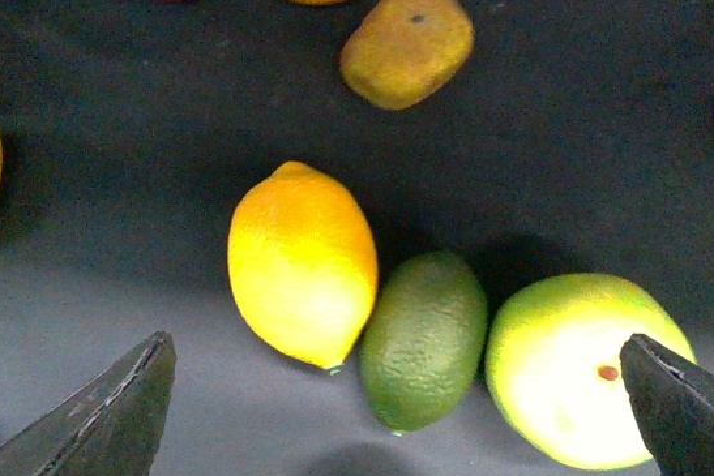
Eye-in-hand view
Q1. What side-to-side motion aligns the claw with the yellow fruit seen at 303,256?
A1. That's 2.7cm to the left.

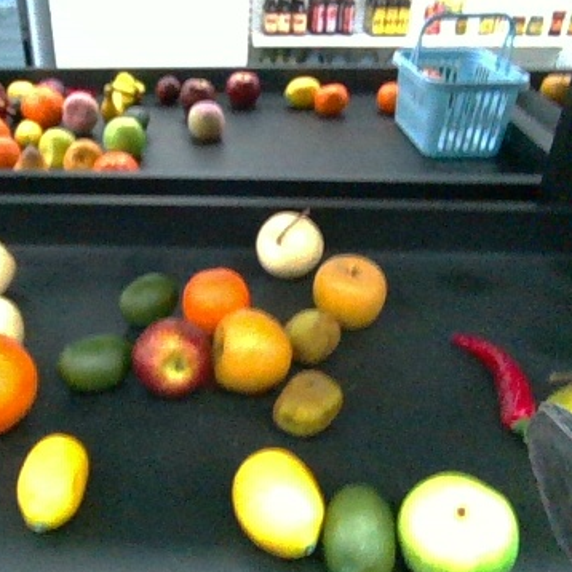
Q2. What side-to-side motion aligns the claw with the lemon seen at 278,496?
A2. That's 5.6cm to the right.

